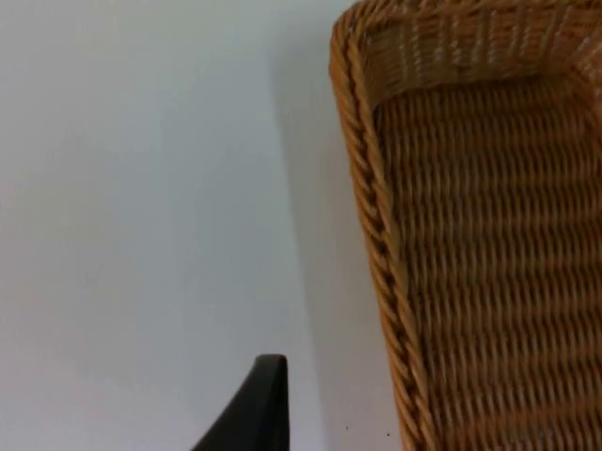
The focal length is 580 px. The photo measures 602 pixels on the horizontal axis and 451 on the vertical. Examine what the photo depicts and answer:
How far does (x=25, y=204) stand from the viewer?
1.046 ft

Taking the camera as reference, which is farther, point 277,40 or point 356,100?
point 277,40

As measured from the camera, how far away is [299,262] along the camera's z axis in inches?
12.70

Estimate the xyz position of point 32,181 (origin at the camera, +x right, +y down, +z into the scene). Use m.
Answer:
(-0.151, -0.030, 0.323)

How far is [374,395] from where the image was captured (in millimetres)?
305

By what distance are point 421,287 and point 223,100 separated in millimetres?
162

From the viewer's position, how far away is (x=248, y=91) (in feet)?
1.16

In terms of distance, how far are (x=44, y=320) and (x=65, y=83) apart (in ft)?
0.46

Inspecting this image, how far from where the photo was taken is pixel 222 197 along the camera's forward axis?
0.33 m

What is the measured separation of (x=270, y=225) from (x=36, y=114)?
0.15 m

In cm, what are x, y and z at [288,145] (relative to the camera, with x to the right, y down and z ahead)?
(-1.0, -5.4, 34.3)

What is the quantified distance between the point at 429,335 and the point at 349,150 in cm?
10.6

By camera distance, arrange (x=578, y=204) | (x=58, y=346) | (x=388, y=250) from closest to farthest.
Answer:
(x=388, y=250) → (x=58, y=346) → (x=578, y=204)

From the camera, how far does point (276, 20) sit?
1.210 ft

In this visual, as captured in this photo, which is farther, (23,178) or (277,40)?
(277,40)

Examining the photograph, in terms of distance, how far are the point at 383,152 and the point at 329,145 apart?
0.106ft

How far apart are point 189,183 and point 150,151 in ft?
0.10

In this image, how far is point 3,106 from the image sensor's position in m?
0.34

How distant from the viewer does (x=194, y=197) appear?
12.93 inches

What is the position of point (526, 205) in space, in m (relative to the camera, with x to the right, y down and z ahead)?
(0.125, -0.017, 0.328)

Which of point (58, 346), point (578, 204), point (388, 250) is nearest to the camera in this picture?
point (388, 250)

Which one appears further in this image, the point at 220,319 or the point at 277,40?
the point at 277,40

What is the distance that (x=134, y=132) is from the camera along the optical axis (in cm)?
33.7
